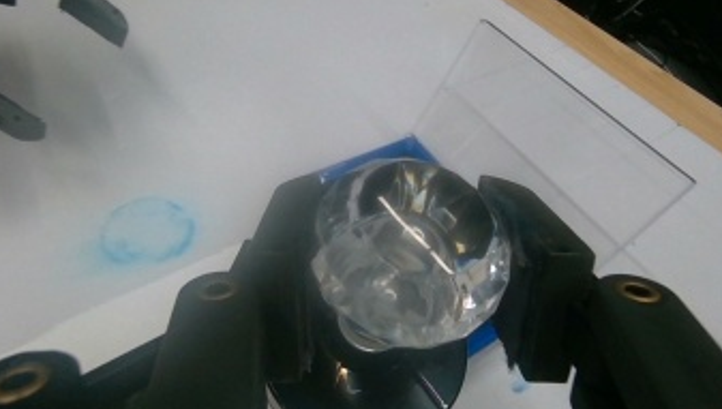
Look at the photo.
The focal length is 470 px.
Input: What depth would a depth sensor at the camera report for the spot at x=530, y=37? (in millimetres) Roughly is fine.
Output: 430
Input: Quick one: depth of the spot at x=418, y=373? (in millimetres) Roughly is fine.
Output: 94
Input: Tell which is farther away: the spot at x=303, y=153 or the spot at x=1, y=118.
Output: spot at x=303, y=153
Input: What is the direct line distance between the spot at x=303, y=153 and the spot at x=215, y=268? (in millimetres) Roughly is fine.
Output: 98
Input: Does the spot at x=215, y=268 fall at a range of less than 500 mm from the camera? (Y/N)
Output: Y
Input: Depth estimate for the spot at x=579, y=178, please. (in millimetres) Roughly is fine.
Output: 242
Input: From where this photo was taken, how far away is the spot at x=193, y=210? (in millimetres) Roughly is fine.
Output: 267
